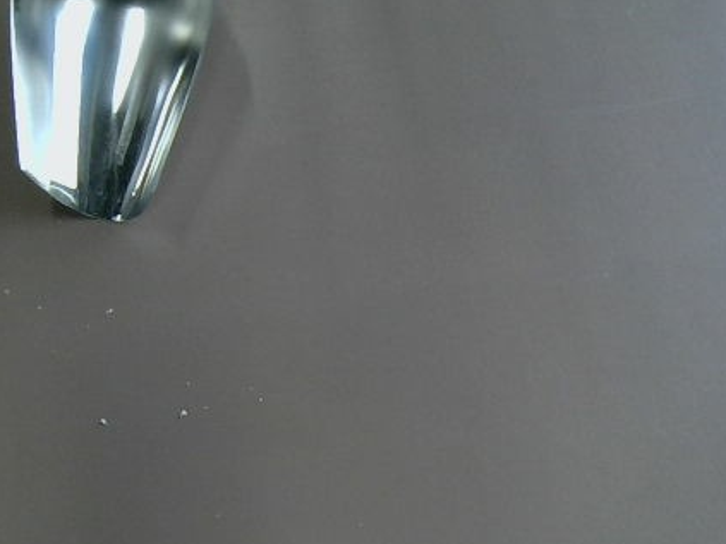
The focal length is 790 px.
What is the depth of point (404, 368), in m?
0.39
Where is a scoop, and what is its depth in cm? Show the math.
Pixel: (107, 38)
Edges: (14, 93), (187, 93)
Apparent size = 187 - 14 = 173 px
True size ≈ 8.1 cm
Depth = focal length · true size / apparent size = 790 · 8.1 / 173 = 37.0 cm
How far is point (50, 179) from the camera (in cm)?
38.5
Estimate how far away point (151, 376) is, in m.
0.39
